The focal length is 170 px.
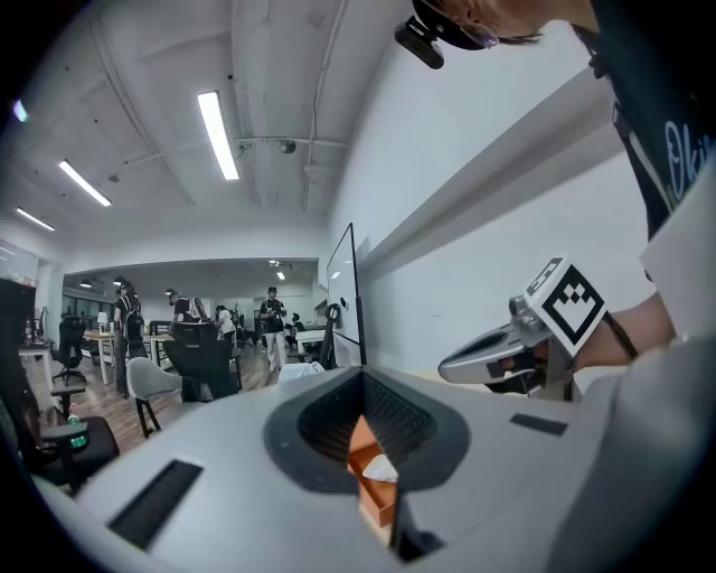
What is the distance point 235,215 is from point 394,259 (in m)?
3.11

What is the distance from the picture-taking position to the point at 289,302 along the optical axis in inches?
188.33

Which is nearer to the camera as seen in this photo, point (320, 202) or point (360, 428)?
point (360, 428)

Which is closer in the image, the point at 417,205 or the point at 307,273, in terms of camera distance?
the point at 417,205

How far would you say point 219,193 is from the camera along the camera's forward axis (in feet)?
7.71

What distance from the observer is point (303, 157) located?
6.292 feet

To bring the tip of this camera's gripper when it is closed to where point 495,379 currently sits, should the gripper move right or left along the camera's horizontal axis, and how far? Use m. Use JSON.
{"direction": "right", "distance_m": 0.129}

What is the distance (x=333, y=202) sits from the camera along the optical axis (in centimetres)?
250.6

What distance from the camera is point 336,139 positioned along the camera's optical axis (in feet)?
5.37

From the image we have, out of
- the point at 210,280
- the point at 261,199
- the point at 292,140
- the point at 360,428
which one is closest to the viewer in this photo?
the point at 360,428

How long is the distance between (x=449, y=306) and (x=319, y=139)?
7.283 feet

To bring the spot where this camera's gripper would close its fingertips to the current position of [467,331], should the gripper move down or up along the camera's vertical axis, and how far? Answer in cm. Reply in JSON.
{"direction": "down", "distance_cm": 15.3}

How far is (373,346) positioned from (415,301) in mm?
829

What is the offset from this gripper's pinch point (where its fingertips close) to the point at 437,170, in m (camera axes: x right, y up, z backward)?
(0.306, 0.516, -0.456)

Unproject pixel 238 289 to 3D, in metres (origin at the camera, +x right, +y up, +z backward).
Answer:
(-3.490, -0.108, -4.280)

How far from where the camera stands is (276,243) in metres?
2.80

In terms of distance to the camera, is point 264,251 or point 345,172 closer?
point 345,172

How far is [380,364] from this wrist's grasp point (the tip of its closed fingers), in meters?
1.53

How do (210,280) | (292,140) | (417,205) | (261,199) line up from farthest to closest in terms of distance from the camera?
(210,280) > (261,199) > (292,140) > (417,205)

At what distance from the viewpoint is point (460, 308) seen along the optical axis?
2.307ft

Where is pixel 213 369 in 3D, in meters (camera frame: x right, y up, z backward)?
(-1.061, -0.613, -0.920)

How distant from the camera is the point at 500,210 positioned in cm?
49.1

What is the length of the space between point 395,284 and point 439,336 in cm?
51.0

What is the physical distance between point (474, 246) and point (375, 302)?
3.420 ft

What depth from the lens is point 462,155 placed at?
44.3 centimetres

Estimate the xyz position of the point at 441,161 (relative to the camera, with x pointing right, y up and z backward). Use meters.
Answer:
(0.322, 0.490, -0.540)

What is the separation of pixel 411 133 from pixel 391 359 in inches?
60.17
